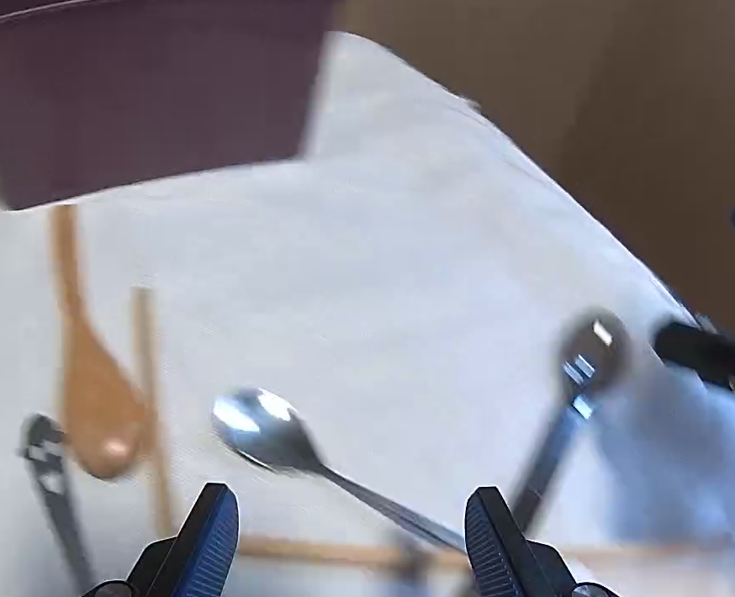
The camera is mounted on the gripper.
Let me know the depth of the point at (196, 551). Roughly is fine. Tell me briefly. Looks like 81 millimetres.
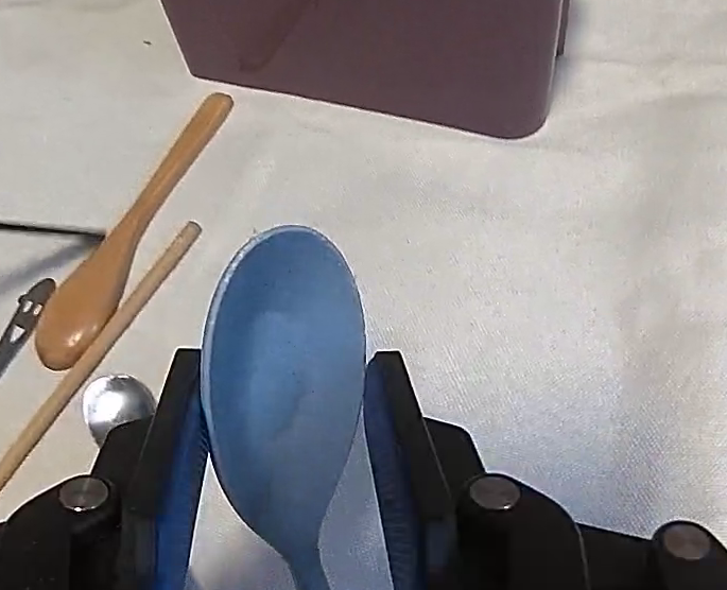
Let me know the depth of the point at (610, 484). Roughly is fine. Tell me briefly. Looks like 177 millimetres.
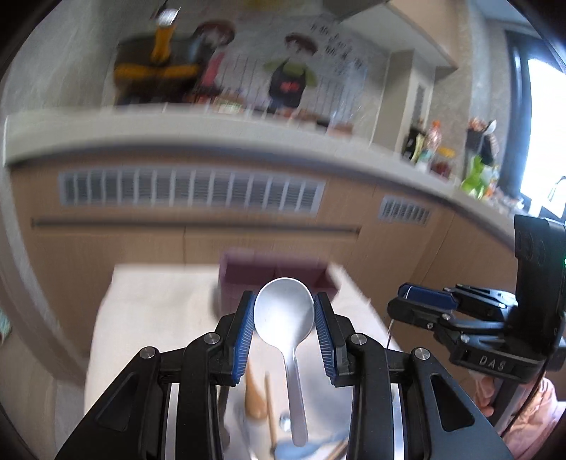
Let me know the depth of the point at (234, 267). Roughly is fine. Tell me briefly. Looks like 350 millimetres.
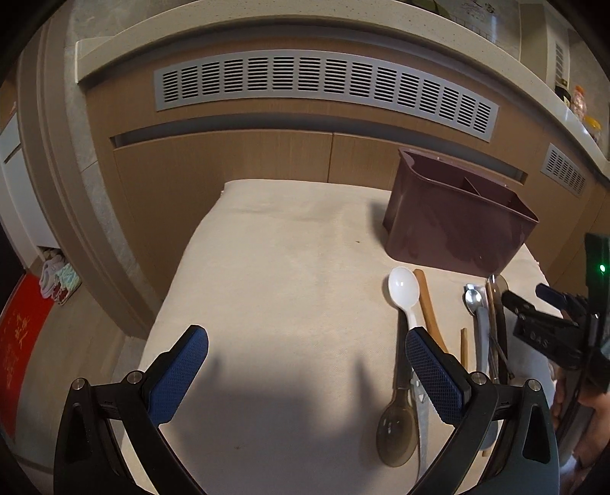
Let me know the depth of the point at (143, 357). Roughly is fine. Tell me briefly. Looks like 156 millimetres.
